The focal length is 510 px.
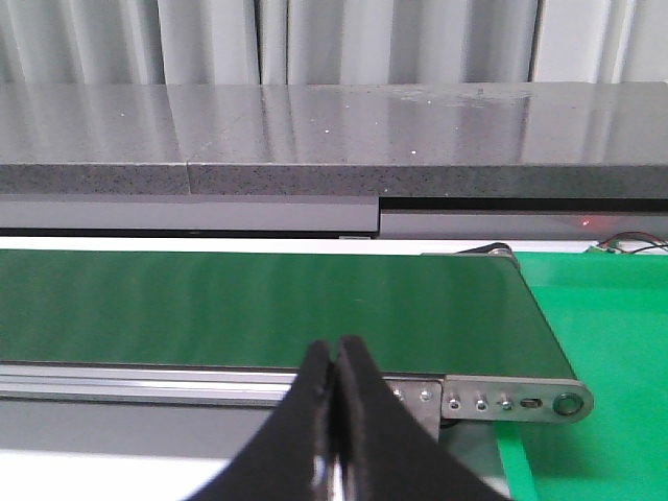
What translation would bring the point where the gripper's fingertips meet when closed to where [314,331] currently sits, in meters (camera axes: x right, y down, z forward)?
(-0.013, 0.028, 0.217)

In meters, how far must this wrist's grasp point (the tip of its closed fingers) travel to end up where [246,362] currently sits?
0.201

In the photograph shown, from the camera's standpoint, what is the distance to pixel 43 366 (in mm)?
310

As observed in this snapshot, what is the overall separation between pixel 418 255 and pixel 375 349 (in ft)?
0.430

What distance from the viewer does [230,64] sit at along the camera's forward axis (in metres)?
1.130

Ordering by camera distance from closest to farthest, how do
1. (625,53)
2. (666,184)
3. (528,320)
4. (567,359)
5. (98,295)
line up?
1. (567,359)
2. (528,320)
3. (98,295)
4. (666,184)
5. (625,53)

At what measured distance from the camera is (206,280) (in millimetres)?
397

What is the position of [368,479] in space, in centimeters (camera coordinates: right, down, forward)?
(0.5, 3.0, 6.5)

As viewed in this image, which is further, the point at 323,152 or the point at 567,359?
the point at 323,152

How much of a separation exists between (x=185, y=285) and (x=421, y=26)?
0.939m

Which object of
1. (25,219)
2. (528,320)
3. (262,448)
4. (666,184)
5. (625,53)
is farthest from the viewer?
(625,53)

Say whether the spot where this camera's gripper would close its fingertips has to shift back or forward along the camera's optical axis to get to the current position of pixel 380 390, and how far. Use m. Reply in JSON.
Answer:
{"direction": "back", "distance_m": 0.028}

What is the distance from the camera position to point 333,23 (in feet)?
3.703

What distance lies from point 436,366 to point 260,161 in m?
0.365

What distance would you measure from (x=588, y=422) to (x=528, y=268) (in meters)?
0.184

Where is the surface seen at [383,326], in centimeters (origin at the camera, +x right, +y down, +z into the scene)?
(3.5, 5.8, 33.8)

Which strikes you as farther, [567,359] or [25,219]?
[25,219]

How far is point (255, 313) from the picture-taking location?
354 millimetres

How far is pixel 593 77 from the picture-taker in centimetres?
112.3

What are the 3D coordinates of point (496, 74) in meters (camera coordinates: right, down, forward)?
(0.372, -0.367, 1.161)

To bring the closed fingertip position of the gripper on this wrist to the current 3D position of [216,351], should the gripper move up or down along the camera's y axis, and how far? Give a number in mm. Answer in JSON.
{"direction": "down", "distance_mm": 37}

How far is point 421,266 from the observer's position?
0.411 meters

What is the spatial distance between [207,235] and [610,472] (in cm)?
48.1

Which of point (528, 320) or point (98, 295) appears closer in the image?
point (528, 320)

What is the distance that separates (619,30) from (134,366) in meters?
1.177

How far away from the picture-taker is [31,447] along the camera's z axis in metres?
0.341

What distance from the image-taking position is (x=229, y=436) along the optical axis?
13.65 inches
